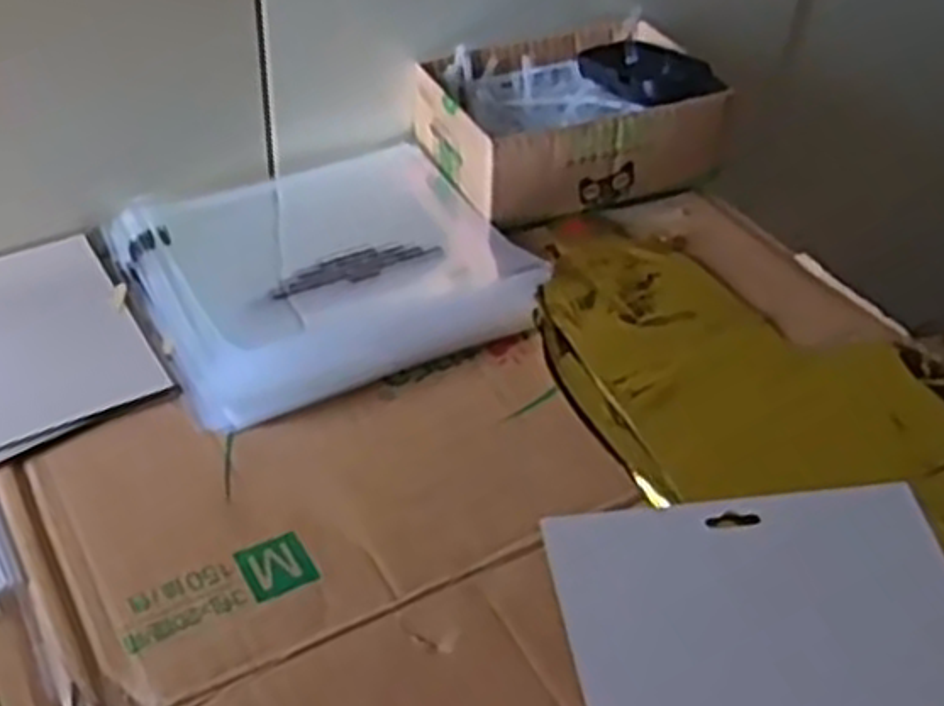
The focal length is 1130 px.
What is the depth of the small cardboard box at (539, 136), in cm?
79.0
